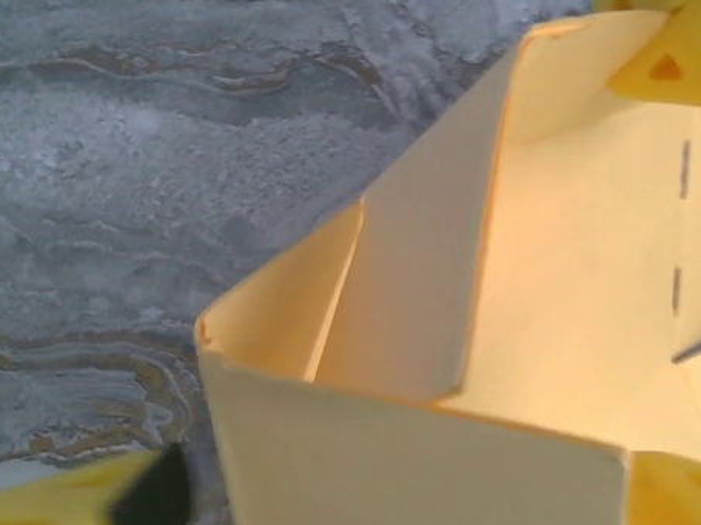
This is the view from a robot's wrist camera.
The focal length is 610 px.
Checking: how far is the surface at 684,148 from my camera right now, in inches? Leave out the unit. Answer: 7.3
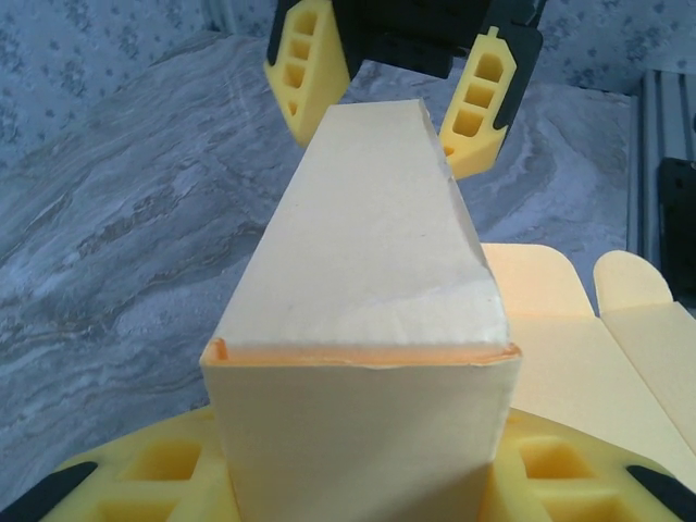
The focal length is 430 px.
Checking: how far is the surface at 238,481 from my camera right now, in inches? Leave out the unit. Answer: 2.4
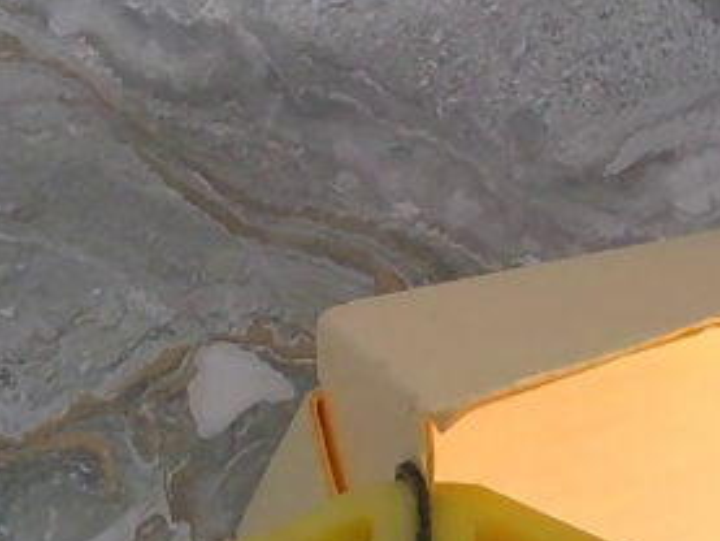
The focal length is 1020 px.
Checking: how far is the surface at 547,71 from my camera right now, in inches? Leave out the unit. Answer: 10.3
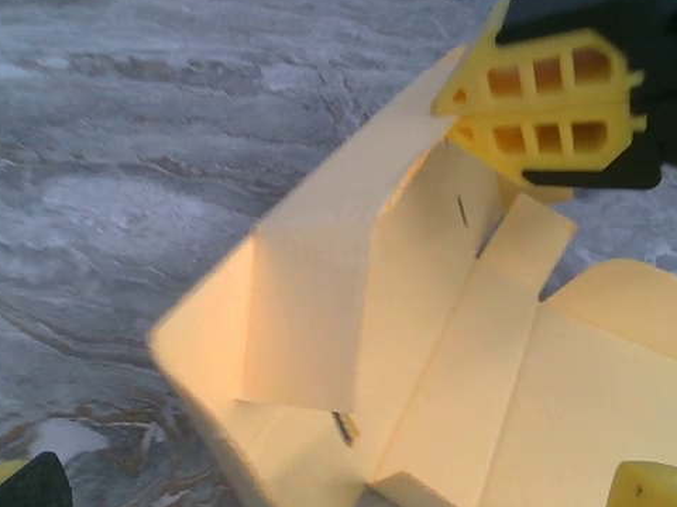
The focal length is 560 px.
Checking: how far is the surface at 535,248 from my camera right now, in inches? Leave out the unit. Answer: 11.6
